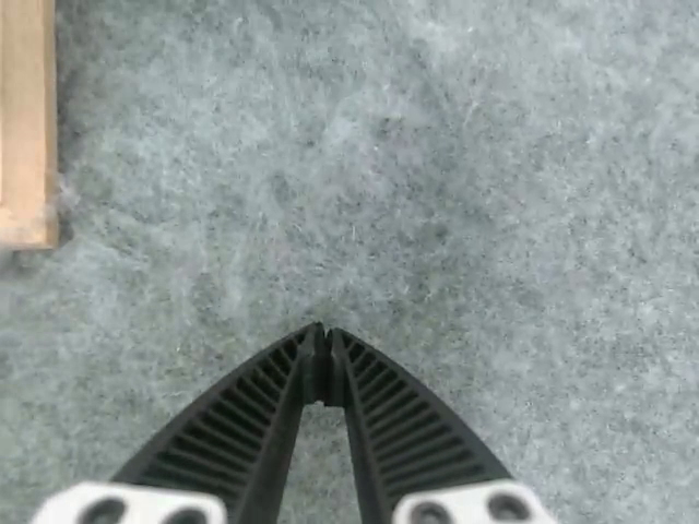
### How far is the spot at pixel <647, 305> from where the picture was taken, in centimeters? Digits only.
17.8

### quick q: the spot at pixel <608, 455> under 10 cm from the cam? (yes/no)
no

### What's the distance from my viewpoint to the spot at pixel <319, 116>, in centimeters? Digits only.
15.8

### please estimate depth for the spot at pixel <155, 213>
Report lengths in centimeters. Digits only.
14.1

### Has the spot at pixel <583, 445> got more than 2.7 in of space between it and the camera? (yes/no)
yes

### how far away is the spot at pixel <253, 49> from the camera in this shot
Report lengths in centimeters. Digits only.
15.6

